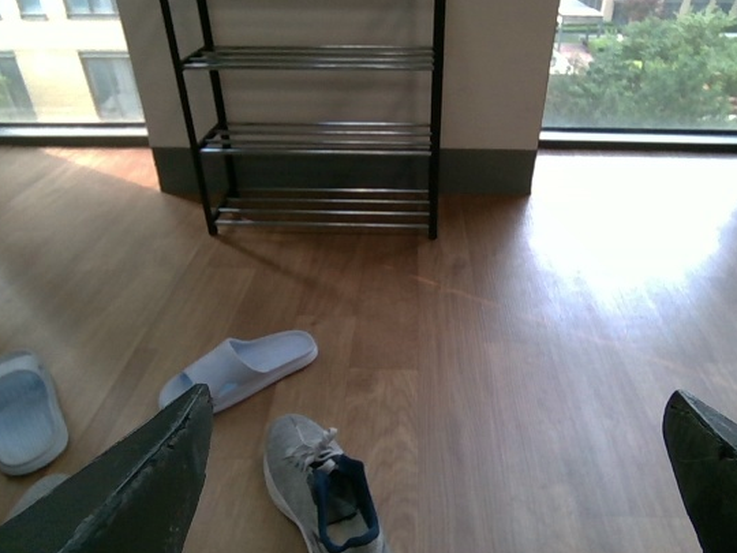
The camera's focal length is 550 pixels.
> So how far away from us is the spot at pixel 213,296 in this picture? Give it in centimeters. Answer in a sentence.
In this image, the depth of the spot at pixel 213,296 is roughly 101.9 centimeters.
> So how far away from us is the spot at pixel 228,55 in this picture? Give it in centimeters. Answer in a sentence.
In this image, the depth of the spot at pixel 228,55 is roughly 120.4 centimeters.
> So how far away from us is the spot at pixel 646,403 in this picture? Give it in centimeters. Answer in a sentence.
In this image, the depth of the spot at pixel 646,403 is roughly 76.7 centimeters.
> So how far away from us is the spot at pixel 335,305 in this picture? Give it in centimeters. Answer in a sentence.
In this image, the depth of the spot at pixel 335,305 is roughly 99.1 centimeters.
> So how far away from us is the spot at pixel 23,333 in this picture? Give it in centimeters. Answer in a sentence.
In this image, the depth of the spot at pixel 23,333 is roughly 95.0 centimeters.
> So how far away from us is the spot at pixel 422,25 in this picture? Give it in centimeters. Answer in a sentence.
In this image, the depth of the spot at pixel 422,25 is roughly 117.7 centimeters.
